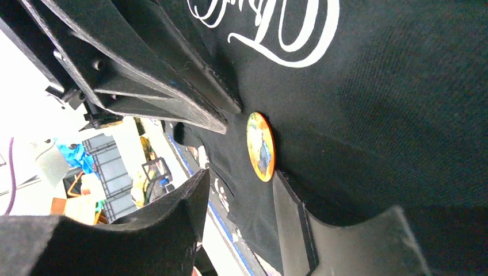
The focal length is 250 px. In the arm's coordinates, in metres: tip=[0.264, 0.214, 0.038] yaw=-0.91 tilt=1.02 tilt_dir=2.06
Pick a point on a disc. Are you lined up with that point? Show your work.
Disc: at (259, 142)
Where the gripper would land if it went straight down: (261, 162)
Offset right in the picture ≈ -0.005 m
Offset up in the picture ≈ 0.013 m
Picture right, in the arm's axes = (cos(yaw), sin(yaw)) = (cos(-0.91), sin(-0.91)) = (0.614, -0.790)
Picture up, in the arm's axes = (-sin(yaw), cos(yaw)) = (0.790, 0.614)
Move = offset right · picture right + offset up · picture up = -0.005 · (0.614, -0.790) + 0.013 · (0.790, 0.614) = (0.007, 0.012) m
Target = tip + move = (0.264, 0.214) + (0.007, 0.012) = (0.271, 0.226) m
Distance to move = √(0.007² + 0.012²) = 0.014 m
Lined up (within 0.02 m)? 0.014 < 0.02, so yes
